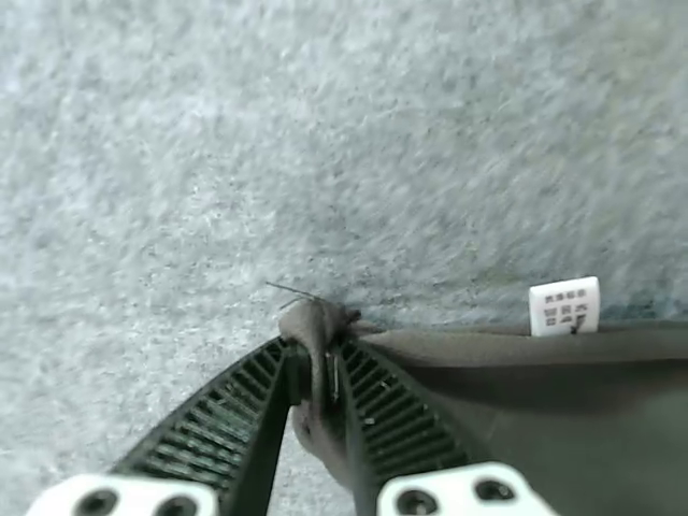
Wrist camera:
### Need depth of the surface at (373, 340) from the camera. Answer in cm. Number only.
12.5

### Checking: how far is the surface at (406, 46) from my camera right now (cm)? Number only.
10.9

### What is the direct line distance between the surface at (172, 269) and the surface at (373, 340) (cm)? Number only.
5.6

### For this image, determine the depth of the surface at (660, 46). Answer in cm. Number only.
10.3

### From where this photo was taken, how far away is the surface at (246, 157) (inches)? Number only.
4.7

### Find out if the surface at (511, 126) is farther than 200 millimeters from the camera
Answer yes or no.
No

